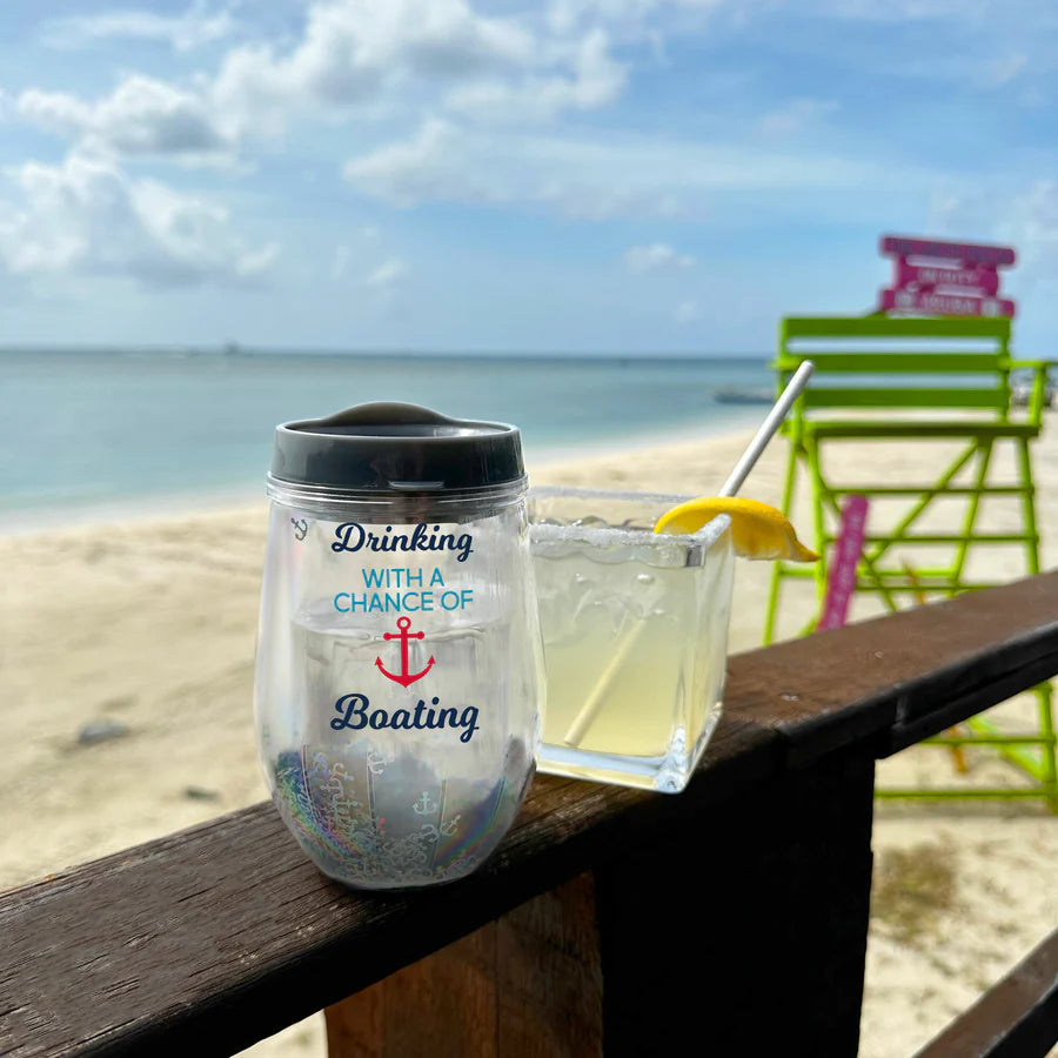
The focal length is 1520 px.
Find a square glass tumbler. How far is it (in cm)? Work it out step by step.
Position in the image: (628, 634)
Edges: (616, 493), (642, 787)
Apparent size = √((642 − 616)² + (787 − 493)²) = 295 px
True size ≈ 9.3 cm
Depth = focal length × true size / apparent size = 1520 × 9.3 / 295 = 47.9 cm
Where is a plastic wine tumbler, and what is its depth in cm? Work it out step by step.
Position in the image: (396, 643)
Edges: (393, 403), (396, 886)
Apparent size = √((396 − 393)² + (886 − 403)²) = 483 px
True size ≈ 11.9 cm
Depth = focal length × true size / apparent size = 1520 × 11.9 / 483 = 37.4 cm
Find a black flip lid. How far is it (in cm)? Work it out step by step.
Position in the image: (396, 449)
Edges: (276, 449), (521, 452)
Apparent size = √((521 − 276)² + (452 − 449)²) = 245 px
True size ≈ 5.9 cm
Depth = focal length × true size / apparent size = 1520 × 5.9 / 245 = 36.6 cm
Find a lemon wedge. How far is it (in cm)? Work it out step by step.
Position in the image: (744, 527)
Edges: (667, 510), (818, 556)
Apparent size = √((818 − 667)² + (556 − 510)²) = 158 px
True size ≈ 5.2 cm
Depth = focal length × true size / apparent size = 1520 × 5.2 / 158 = 50.0 cm
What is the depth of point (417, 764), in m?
0.375
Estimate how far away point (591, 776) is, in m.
0.466
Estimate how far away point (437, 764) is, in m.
0.377
